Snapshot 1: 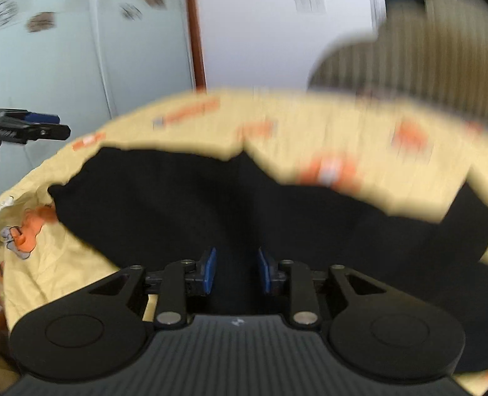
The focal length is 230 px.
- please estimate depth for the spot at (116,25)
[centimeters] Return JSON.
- {"answer_cm": 79.0}
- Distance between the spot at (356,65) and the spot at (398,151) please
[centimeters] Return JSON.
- {"answer_cm": 101.8}
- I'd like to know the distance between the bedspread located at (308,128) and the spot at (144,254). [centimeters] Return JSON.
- {"answer_cm": 41.5}
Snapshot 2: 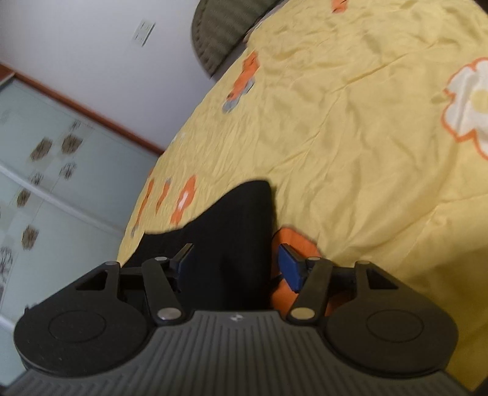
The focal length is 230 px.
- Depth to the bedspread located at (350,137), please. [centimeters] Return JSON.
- {"answer_cm": 15.4}
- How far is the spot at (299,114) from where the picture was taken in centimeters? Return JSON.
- {"answer_cm": 23.0}
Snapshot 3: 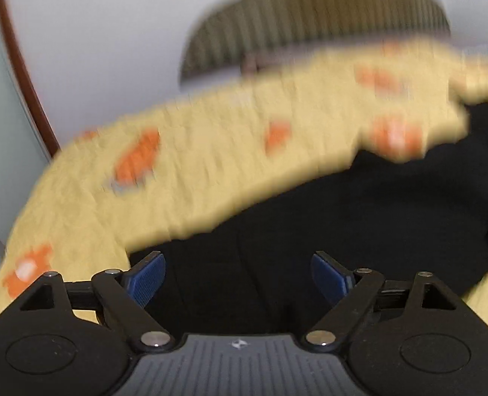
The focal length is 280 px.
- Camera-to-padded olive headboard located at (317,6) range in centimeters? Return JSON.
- {"answer_cm": 127.7}
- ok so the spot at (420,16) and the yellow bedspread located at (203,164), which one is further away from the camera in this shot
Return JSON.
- {"answer": "spot at (420,16)"}
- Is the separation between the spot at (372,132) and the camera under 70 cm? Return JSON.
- {"answer": true}
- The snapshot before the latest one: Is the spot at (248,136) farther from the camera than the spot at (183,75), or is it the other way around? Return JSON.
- {"answer": "spot at (183,75)"}
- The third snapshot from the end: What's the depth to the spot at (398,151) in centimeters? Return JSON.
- {"answer_cm": 38.1}
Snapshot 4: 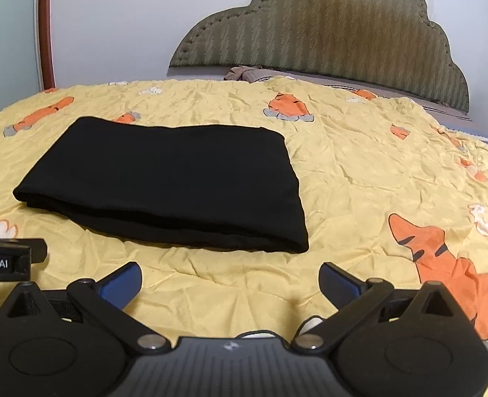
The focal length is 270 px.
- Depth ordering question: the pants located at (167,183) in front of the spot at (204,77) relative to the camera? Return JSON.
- {"answer": true}
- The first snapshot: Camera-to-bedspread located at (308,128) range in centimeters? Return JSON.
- {"answer_cm": 46.9}
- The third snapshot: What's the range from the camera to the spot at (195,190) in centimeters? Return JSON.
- {"answer_cm": 37.8}
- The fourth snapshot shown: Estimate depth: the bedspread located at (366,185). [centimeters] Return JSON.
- {"answer_cm": 33.4}
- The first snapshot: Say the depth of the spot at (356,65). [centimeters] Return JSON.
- {"answer_cm": 106.8}
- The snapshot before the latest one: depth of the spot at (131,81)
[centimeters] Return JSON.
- {"answer_cm": 126.4}
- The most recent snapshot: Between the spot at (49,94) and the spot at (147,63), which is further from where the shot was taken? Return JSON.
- {"answer": "spot at (147,63)"}
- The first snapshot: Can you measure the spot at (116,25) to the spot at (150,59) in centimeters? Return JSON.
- {"answer_cm": 33.5}
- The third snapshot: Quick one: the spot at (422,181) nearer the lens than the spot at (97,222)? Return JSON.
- {"answer": true}
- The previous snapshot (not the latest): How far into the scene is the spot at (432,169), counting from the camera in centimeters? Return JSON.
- {"answer_cm": 29.6}
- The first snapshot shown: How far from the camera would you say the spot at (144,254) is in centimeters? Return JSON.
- {"answer_cm": 17.6}
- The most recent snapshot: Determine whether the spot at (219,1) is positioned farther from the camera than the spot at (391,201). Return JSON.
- {"answer": true}
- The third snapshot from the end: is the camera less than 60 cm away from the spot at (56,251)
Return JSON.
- {"answer": false}
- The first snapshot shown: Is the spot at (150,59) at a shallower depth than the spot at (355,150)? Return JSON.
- {"answer": false}
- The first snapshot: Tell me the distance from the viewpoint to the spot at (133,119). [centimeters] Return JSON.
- {"answer_cm": 60.5}
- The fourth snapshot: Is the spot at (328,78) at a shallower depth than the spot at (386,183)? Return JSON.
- {"answer": false}
